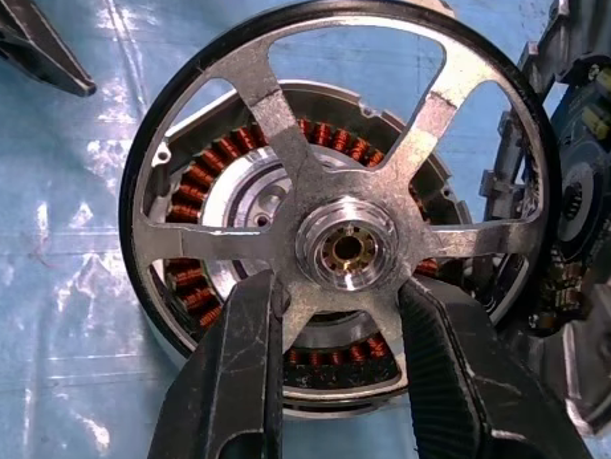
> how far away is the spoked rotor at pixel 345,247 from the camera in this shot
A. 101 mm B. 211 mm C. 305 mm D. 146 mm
A
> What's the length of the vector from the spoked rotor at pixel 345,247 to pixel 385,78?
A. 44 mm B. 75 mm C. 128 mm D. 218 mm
C
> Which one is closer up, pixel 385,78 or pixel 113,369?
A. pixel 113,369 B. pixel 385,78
A
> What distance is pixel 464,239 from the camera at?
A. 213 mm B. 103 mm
B
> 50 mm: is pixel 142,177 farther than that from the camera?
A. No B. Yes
B
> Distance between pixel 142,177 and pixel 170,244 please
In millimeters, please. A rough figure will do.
14 mm.
